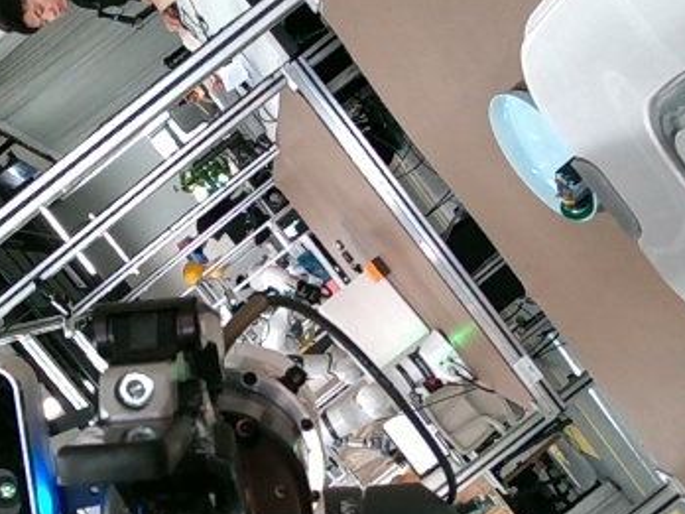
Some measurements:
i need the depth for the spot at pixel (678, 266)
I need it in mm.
about 488 millimetres
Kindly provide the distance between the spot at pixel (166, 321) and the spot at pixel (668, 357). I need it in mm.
about 981 millimetres
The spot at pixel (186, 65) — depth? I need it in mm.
about 1426 millimetres
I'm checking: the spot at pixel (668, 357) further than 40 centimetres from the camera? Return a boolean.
true
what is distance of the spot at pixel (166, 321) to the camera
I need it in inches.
about 9.6 inches
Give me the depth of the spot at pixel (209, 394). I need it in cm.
about 27.1 centimetres
